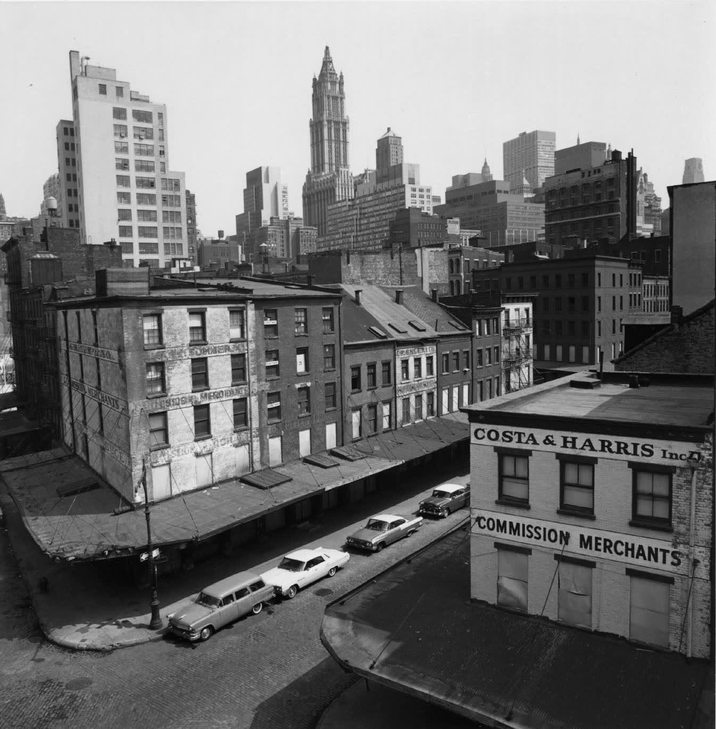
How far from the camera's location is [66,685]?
2350 cm

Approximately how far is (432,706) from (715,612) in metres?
8.96

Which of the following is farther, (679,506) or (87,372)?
(87,372)

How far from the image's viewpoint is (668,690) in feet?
55.9

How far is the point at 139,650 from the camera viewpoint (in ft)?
84.7

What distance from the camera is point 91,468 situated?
39562 millimetres

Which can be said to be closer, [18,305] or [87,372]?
[87,372]

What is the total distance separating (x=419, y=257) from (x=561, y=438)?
55147 millimetres

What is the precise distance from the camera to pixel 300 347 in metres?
41.1

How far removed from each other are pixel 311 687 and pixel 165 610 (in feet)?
30.4

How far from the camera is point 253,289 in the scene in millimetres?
42219

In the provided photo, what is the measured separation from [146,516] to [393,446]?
19908 mm

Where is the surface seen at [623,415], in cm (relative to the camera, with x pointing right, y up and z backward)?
(875, -166, -2120)

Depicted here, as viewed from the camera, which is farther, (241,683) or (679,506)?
(241,683)

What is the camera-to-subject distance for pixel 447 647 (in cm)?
1983

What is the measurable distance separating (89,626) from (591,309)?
202 feet

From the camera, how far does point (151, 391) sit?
110 feet

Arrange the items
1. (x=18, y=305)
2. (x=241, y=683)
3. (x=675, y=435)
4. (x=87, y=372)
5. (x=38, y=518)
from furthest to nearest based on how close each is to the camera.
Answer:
(x=18, y=305)
(x=87, y=372)
(x=38, y=518)
(x=241, y=683)
(x=675, y=435)

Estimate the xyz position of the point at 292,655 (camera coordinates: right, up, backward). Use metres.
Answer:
(-2.54, -11.32, -25.05)

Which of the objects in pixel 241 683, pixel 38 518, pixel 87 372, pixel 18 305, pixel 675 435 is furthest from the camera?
pixel 18 305

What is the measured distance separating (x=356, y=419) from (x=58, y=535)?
20835mm

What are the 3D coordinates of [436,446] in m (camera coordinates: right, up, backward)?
(5.44, -5.72, -44.66)

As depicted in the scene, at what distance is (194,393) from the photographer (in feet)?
115
